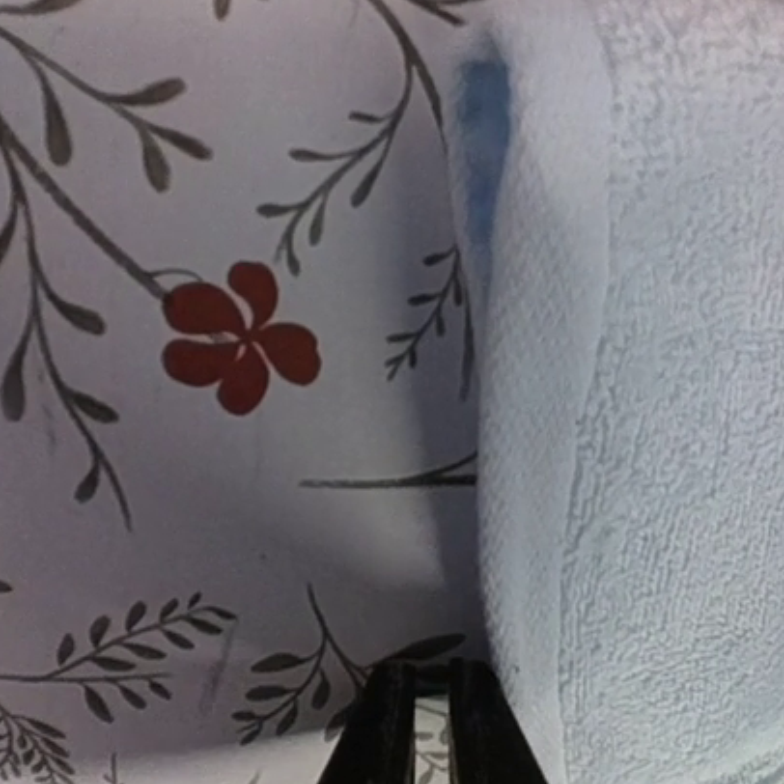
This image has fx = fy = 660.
- tool-frame up/down offset to the blue towel at (756, 226): up by 6.6 centimetres
- the blue towel at (756, 226) left/right from fingers: right by 4.7 centimetres
- camera depth of the blue towel at (756, 226): 8.7 centimetres
